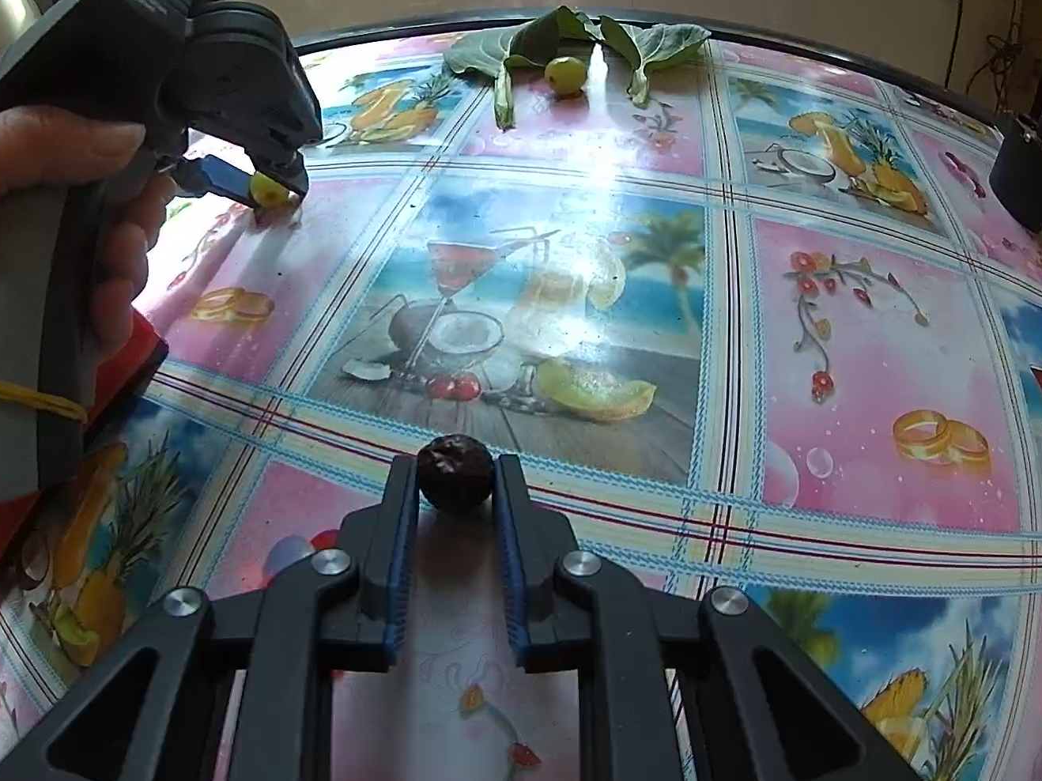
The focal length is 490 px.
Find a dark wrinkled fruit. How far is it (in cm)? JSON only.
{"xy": [454, 472], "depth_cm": 10.6}
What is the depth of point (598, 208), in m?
0.185
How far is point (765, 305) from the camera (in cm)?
14.2
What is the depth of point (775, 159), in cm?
18.6
